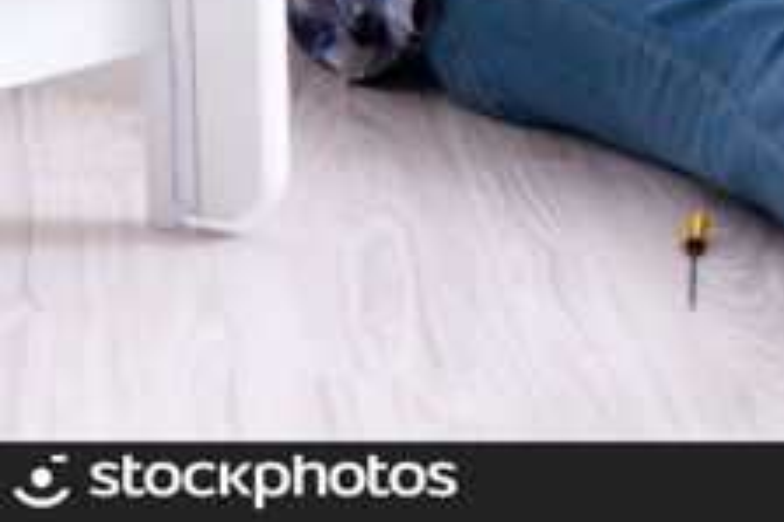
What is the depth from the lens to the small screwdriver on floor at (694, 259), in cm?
374.5
